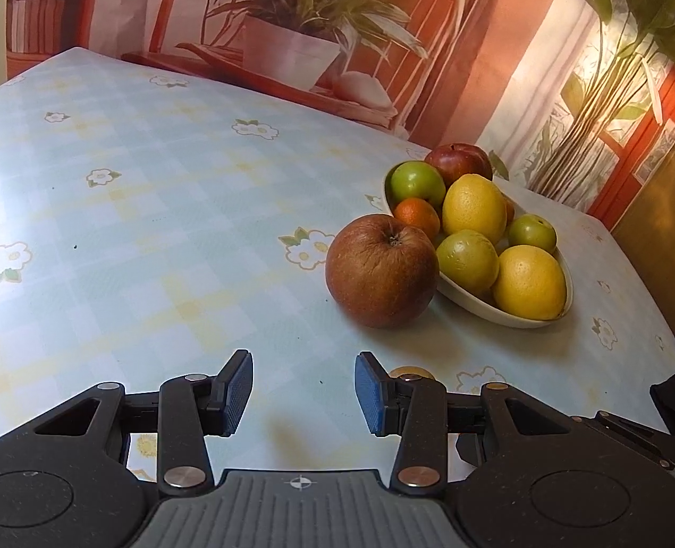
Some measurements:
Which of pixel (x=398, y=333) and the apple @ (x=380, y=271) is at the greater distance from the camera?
The more distant is pixel (x=398, y=333).
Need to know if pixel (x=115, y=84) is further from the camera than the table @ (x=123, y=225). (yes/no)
yes
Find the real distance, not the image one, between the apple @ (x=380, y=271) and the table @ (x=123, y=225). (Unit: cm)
Around 15.9 centimeters.
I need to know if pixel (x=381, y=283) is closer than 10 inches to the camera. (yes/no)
yes
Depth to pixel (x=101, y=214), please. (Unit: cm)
It's roughly 22.0 centimeters from the lens.
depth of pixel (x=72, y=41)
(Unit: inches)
Its depth is about 17.3 inches.
